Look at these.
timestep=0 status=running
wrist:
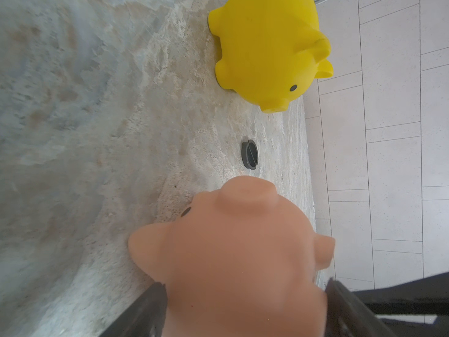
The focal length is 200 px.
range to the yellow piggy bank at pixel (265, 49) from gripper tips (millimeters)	181
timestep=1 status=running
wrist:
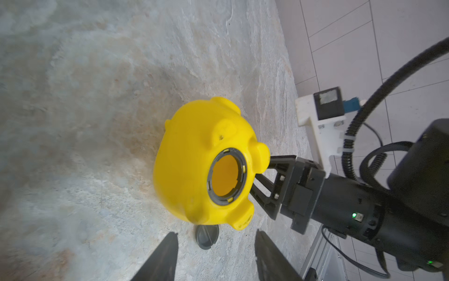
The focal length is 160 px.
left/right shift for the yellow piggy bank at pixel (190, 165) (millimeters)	left: 20
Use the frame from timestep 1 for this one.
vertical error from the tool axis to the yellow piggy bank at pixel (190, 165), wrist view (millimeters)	up: 25
